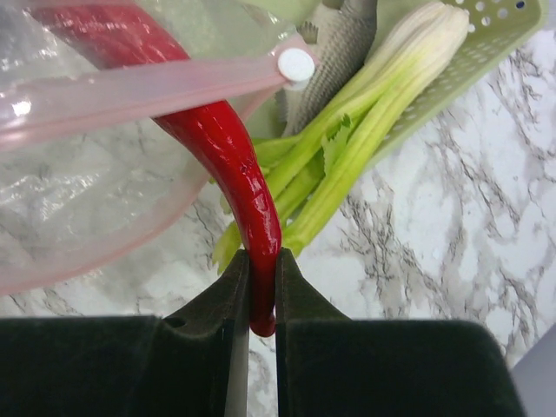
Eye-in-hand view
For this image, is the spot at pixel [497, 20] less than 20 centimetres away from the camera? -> No
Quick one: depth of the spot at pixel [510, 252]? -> About 42.2 centimetres
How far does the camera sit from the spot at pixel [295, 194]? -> About 21.0 centimetres
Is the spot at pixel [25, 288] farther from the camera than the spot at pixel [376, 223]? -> No
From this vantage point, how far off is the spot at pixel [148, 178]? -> About 26.5 centimetres
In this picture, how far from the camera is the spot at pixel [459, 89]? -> About 26.0 centimetres
